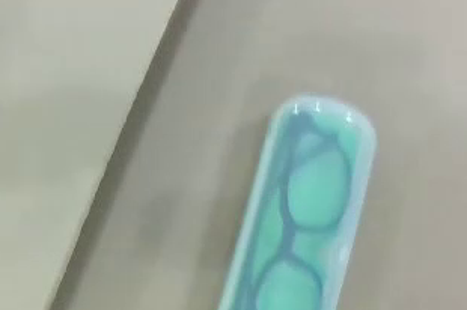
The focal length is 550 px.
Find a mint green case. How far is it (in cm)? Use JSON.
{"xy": [279, 301], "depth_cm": 28.7}
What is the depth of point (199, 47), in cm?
30.0
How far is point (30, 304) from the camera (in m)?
0.246
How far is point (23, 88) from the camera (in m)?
0.228
